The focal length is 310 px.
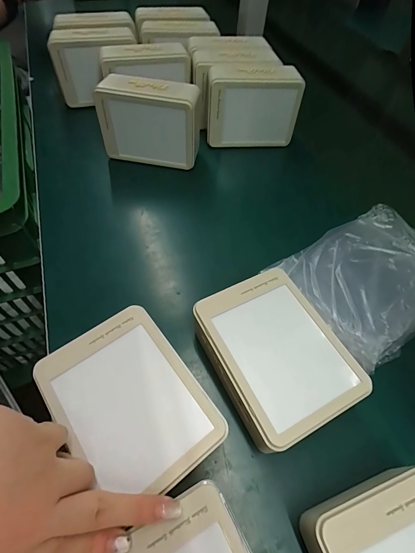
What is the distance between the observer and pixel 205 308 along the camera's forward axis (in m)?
0.285

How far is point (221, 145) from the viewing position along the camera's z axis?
0.497 meters

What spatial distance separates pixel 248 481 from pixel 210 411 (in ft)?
0.255

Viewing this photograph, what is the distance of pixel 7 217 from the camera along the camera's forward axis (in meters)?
0.337

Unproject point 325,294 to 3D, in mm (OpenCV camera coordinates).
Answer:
(120, 18, 312)

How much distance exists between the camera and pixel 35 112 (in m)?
0.730

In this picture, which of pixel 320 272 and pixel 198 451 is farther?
pixel 320 272

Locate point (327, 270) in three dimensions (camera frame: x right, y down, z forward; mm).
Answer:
(130, -6, 332)

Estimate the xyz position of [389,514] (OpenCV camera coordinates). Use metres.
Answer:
(0.121, 0.158, 0.204)

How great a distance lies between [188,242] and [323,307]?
417mm

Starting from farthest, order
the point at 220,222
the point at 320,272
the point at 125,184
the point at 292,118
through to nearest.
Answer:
the point at 220,222 > the point at 125,184 > the point at 292,118 > the point at 320,272

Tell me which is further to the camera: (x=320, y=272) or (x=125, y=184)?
(x=125, y=184)

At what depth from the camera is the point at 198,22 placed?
1.740 ft

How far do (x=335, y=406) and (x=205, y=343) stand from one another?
0.121 m

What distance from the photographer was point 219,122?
46.6cm

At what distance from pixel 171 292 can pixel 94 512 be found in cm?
21.4

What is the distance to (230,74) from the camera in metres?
0.428

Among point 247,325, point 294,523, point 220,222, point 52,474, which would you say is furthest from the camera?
point 220,222

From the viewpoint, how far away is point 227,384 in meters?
0.271

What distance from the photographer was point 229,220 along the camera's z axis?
0.651m

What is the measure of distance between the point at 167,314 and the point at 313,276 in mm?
166

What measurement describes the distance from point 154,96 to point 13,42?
1.348 ft

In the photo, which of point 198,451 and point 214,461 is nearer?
point 198,451
